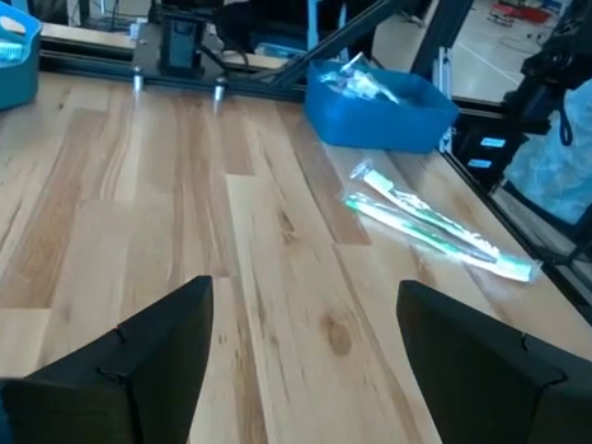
In the gripper's own coordinates, how far up or down is the blue bin located at 357,122 from its approach axis?
9 millimeters up.
Along the line the hand is pointing, how far ahead of the fingertips does the blue bin located at 357,122 lie?
[A] 166 millimeters [B] 103 millimeters [C] 431 millimeters [D] 267 millimeters
C
Tell me the sideways distance I'd have to cover to line up with the blue bin located at 357,122.
[A] 96 millimeters to the right [B] 96 millimeters to the left
A
